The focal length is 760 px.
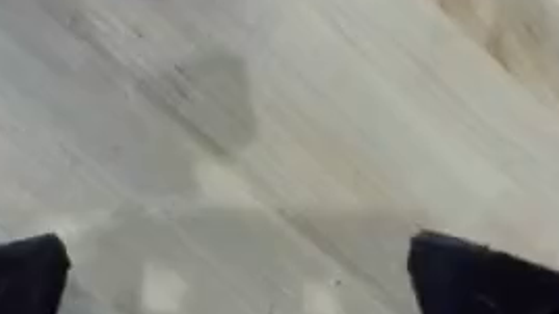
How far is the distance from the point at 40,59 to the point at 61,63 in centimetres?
1.0

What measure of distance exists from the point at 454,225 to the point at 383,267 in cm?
4.4

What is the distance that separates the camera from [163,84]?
37.8 centimetres

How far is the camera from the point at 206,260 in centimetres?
37.9

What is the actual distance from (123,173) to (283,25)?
0.11 meters

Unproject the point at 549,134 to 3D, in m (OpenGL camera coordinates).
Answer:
(0.144, 0.012, -0.417)

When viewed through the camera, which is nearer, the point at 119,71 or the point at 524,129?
the point at 119,71

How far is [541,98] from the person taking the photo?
417 mm

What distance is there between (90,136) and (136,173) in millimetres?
29

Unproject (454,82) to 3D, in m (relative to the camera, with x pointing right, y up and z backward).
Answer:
(0.091, 0.039, -0.408)

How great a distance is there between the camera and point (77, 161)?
369 mm

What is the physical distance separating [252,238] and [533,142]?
0.522ft

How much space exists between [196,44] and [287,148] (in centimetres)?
7.0

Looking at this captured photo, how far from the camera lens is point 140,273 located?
0.37 m

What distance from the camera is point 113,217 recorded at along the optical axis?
37.1cm

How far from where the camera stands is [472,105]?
1.343 feet

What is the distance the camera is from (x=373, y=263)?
15.60 inches

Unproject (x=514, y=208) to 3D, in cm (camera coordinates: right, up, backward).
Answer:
(12.4, -2.8, -41.2)

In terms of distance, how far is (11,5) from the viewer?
0.36 metres
